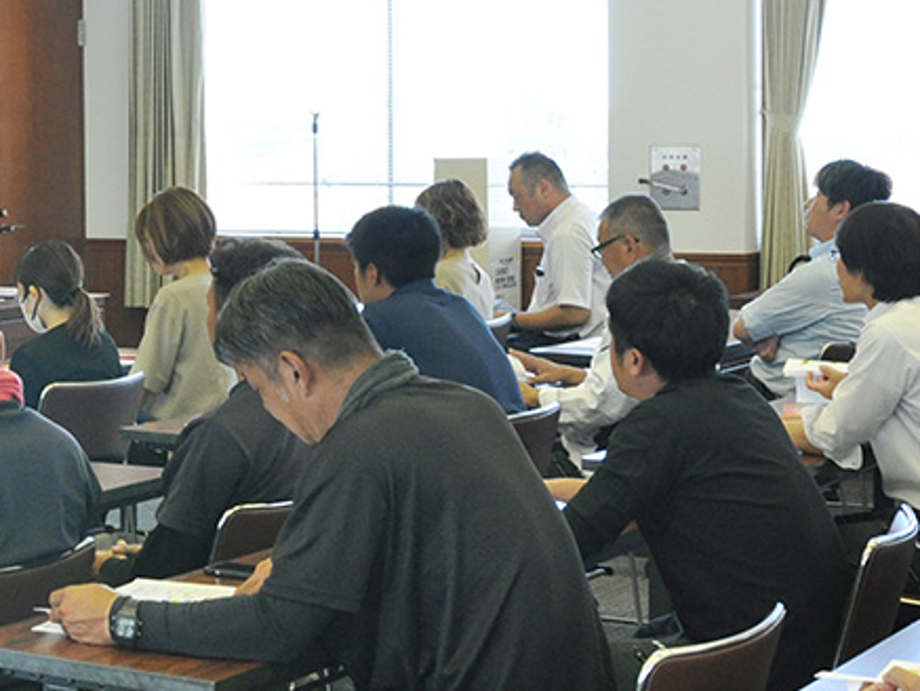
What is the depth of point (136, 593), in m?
3.273
